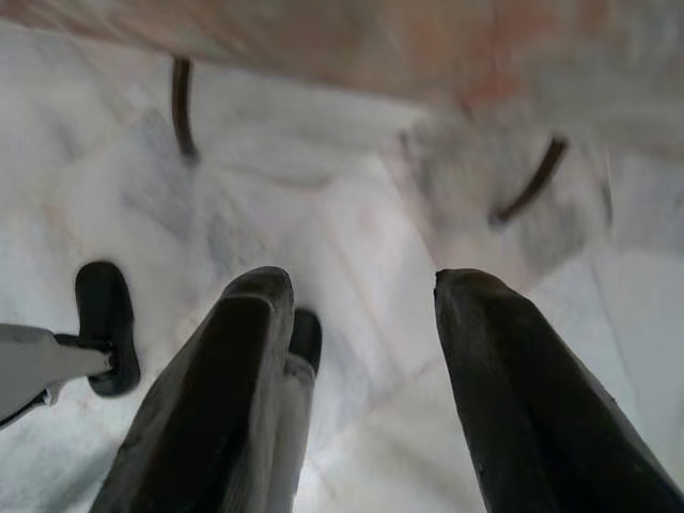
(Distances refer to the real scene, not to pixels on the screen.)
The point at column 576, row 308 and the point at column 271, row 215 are 51 centimetres apart.
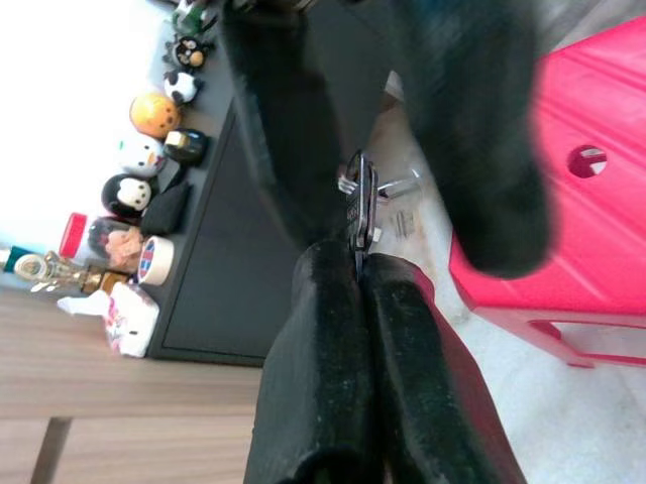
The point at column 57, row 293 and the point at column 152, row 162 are 38 centimetres apart.
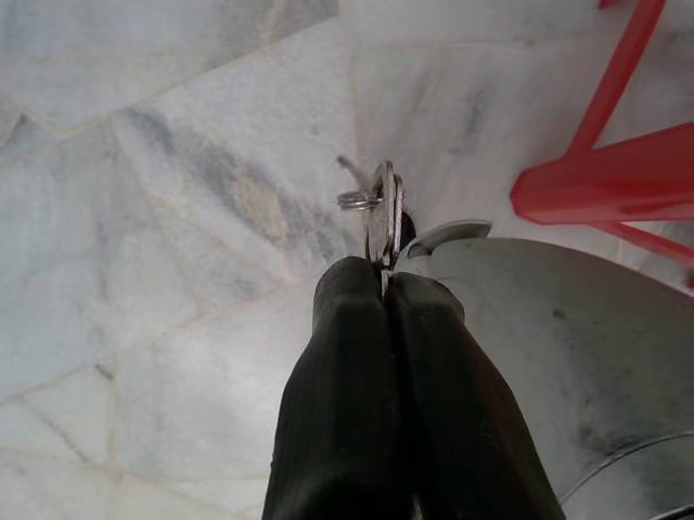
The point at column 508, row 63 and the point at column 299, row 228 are 36 centimetres apart.
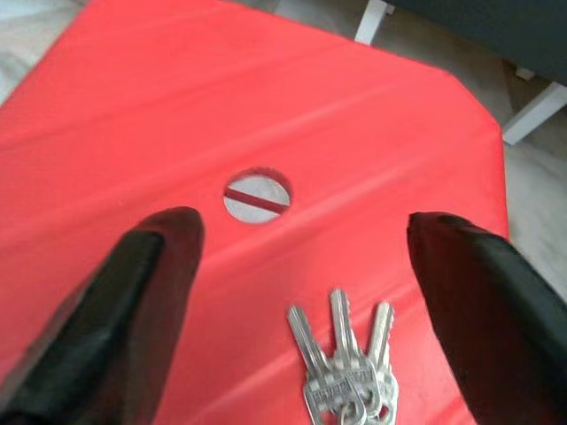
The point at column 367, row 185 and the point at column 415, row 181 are 3 centimetres apart.
